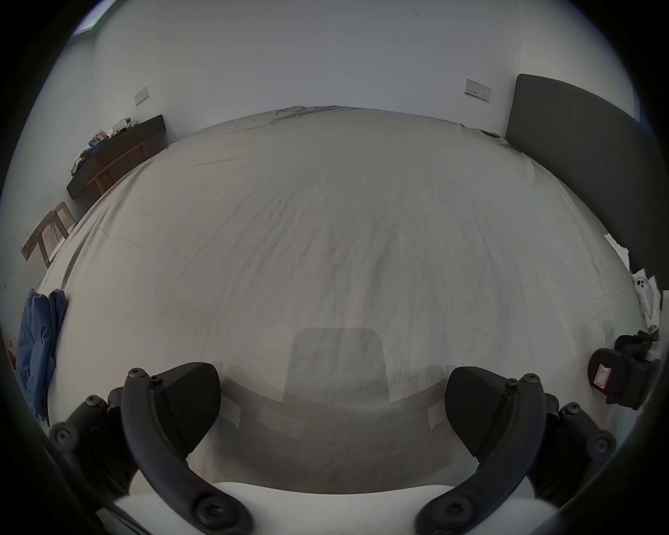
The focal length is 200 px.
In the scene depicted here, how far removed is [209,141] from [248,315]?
0.681 metres

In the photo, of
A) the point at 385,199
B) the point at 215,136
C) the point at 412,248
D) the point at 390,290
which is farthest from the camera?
the point at 215,136

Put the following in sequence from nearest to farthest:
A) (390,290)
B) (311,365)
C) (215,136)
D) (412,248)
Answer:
(311,365), (390,290), (412,248), (215,136)

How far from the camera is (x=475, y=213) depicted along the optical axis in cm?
16.9

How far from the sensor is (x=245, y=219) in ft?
0.533

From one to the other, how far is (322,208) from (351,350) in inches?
4.83

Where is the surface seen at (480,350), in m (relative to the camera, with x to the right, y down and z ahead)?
(0.082, 0.046, 0.086)

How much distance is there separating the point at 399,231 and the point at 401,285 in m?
0.052

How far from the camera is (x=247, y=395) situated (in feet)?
0.241

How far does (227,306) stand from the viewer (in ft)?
0.356

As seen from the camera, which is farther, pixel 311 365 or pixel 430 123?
pixel 430 123

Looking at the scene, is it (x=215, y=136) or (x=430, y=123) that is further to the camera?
(x=430, y=123)

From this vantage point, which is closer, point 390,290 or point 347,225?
point 390,290

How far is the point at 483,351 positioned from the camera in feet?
0.279

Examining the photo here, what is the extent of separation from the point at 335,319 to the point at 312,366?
1.10 inches

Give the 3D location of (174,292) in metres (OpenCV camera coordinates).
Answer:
(-0.118, 0.018, 0.114)

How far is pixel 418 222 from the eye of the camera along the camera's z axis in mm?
156

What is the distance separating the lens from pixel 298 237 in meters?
0.145

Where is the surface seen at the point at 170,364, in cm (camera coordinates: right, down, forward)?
(-9.7, 5.7, 8.2)

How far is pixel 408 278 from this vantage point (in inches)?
4.70

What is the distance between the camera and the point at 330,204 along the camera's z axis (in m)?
0.173

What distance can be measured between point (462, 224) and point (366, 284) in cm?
11.8

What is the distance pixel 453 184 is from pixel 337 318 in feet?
0.750
